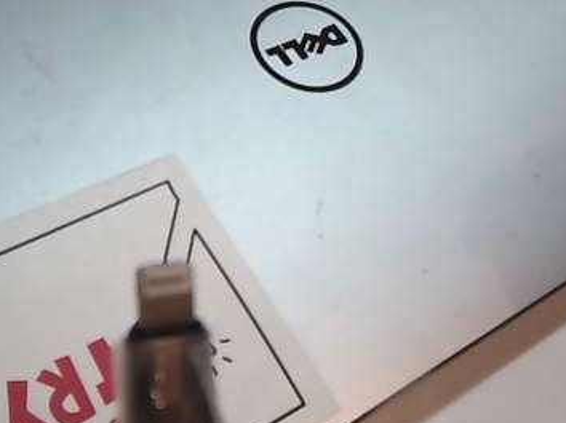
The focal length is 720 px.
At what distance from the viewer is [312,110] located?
24.2 cm

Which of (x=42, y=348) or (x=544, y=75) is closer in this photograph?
(x=42, y=348)

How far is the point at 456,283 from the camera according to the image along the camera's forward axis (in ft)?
0.723

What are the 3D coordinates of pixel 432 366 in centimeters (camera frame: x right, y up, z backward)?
(4.2, -4.4, -20.5)

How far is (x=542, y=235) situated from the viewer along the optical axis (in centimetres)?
23.6

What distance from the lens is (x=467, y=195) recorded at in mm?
238

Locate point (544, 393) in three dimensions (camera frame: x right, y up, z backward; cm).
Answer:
(8.1, -5.6, -22.6)

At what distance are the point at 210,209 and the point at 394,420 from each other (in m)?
0.082

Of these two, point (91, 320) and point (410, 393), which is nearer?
point (91, 320)

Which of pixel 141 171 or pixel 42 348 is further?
pixel 141 171

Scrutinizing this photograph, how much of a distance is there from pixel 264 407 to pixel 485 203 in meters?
0.101

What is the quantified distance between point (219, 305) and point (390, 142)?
3.29 inches

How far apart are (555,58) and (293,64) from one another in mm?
102

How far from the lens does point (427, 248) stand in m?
0.224

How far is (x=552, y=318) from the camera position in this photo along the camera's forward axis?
23.9 centimetres

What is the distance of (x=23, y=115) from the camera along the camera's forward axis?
217mm

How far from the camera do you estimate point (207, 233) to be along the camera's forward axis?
0.211 metres

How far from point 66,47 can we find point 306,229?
0.320ft

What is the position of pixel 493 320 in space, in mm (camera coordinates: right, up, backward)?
(62, -32, -217)

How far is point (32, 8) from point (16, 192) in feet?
0.229

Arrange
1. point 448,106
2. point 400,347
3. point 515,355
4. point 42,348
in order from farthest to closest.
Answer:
point 448,106 → point 515,355 → point 400,347 → point 42,348

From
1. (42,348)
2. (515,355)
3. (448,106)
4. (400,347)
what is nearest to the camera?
(42,348)

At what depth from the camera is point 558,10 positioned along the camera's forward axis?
0.291 m
